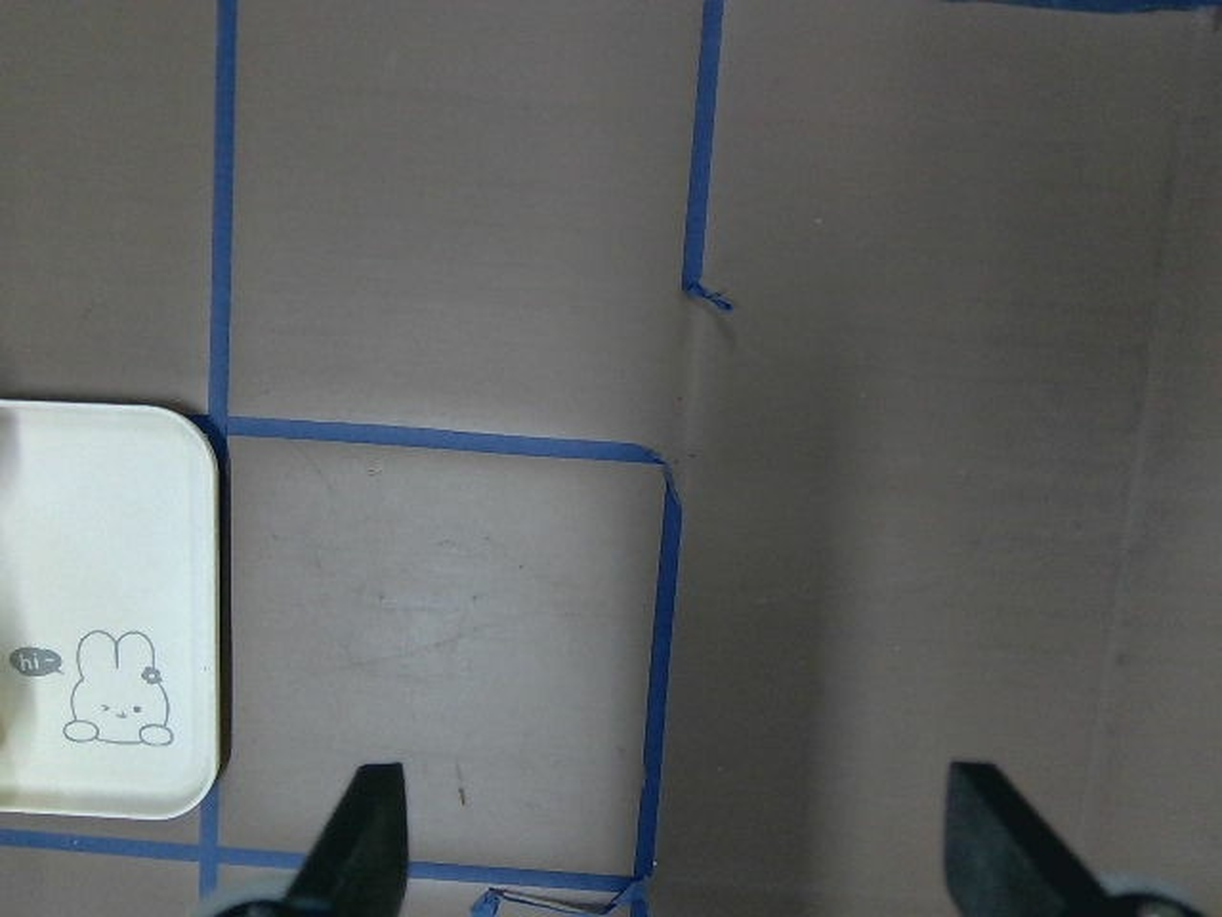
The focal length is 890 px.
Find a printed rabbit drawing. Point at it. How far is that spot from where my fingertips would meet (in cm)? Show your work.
Where the fingertips would meet: at (684, 779), depth ≈ 16.0 cm
Printed rabbit drawing: at (121, 705), depth ≈ 48.0 cm
Ahead = object depth - fingertip depth = 48.0 - 16.0 = 32.0 cm
Right of the fingertips ≈ -28.1 cm
Down from the fingertips ≈ 7.5 cm
Distance = √(ahead² + right² + down²) = √(32.0² + (-28.1)² + 7.5²) = 43.2 cm
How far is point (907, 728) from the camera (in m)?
0.480
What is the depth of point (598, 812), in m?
0.487
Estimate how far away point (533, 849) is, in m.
0.490
